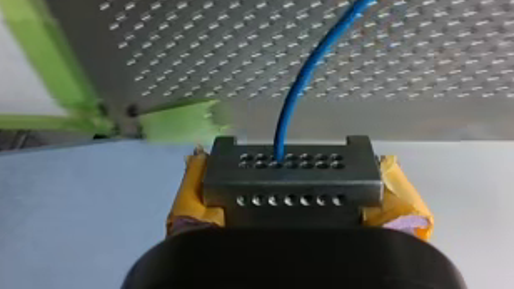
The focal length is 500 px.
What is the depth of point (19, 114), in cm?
50.6
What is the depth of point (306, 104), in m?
0.454
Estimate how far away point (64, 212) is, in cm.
57.0
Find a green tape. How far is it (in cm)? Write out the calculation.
Location: (182, 124)
Edge pixels: (142, 131), (218, 120)
Span in the image = √((218 - 142)² + (131 - 120)²) = 77 px
True span ≈ 7.7 cm
Depth = focal length · true span / span in the image = 500 · 7.7 / 77 = 50.0 cm
